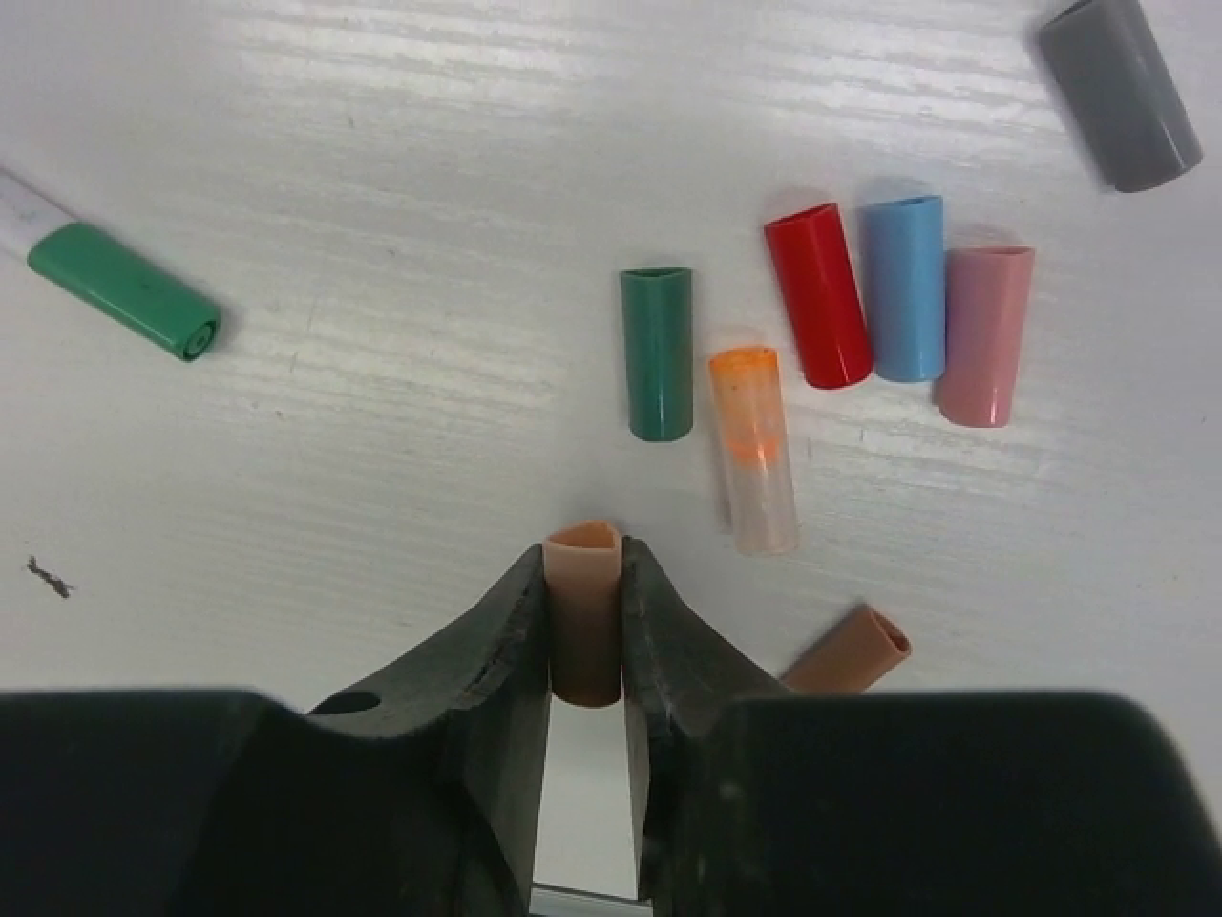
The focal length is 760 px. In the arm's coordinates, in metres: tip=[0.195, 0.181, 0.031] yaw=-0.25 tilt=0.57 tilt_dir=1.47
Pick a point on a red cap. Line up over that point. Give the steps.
Red cap: at (808, 247)
Where the gripper would land: (588, 561)
Error right in the image ~ 0.038 m
Error up in the image ~ 0.060 m
Image right, in the arm's axes = (cos(yaw), sin(yaw)) = (cos(-0.25), sin(-0.25)) = (0.969, -0.247)
Image up, in the arm's axes = (-sin(yaw), cos(yaw)) = (0.247, 0.969)
Move = error right * image right + error up * image up = 0.038 * (0.969, -0.247) + 0.060 * (0.247, 0.969) = (0.052, 0.049) m
Goal = tip + move = (0.195, 0.181) + (0.052, 0.049) = (0.247, 0.230) m
Length of the move = sqrt(0.052**2 + 0.049**2) = 0.071 m
Lined up to begin with (within 0.02 m)? 0.071 >= 0.02, so no
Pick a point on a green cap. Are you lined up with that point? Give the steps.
Green cap: at (655, 295)
Where the gripper would land: (588, 561)
Error right in the image ~ 0.013 m
Error up in the image ~ 0.052 m
Image right, in the arm's axes = (cos(yaw), sin(yaw)) = (cos(-0.25), sin(-0.25)) = (0.969, -0.247)
Image up, in the arm's axes = (-sin(yaw), cos(yaw)) = (0.247, 0.969)
Move = error right * image right + error up * image up = 0.013 * (0.969, -0.247) + 0.052 * (0.247, 0.969) = (0.025, 0.047) m
Goal = tip + move = (0.195, 0.181) + (0.025, 0.047) = (0.220, 0.228) m
Length of the move = sqrt(0.025**2 + 0.047**2) = 0.053 m
Lined up (within 0.02 m)? 0.053 >= 0.02, so no
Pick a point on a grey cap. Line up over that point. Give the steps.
Grey cap: at (1100, 52)
Where the gripper would land: (588, 561)
Error right in the image ~ 0.080 m
Error up in the image ~ 0.088 m
Image right, in the arm's axes = (cos(yaw), sin(yaw)) = (cos(-0.25), sin(-0.25)) = (0.969, -0.247)
Image up, in the arm's axes = (-sin(yaw), cos(yaw)) = (0.247, 0.969)
Move = error right * image right + error up * image up = 0.080 * (0.969, -0.247) + 0.088 * (0.247, 0.969) = (0.099, 0.066) m
Goal = tip + move = (0.195, 0.181) + (0.099, 0.066) = (0.294, 0.247) m
Length of the move = sqrt(0.099**2 + 0.066**2) = 0.119 m
Lined up to begin with (within 0.02 m)? 0.119 >= 0.02, so no
